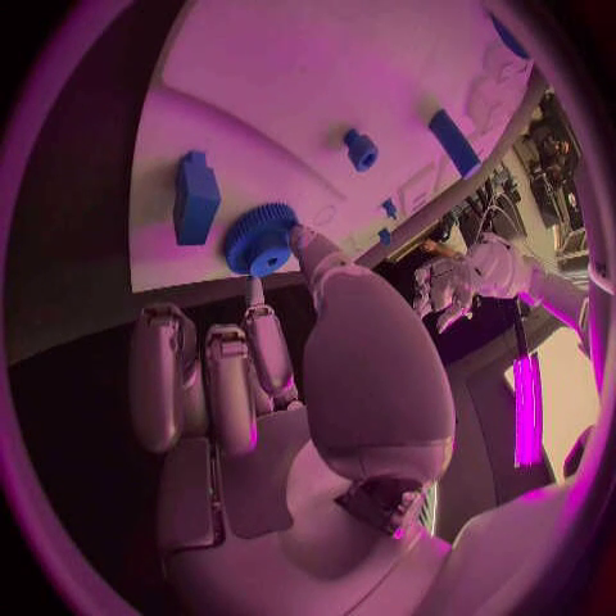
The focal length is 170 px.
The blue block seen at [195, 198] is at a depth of 1.9 inches.
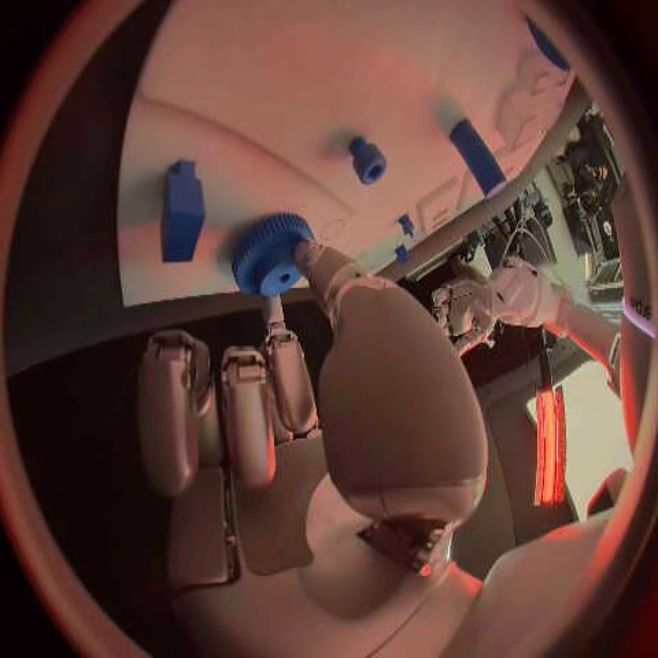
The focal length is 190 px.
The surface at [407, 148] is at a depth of 3.6 inches.
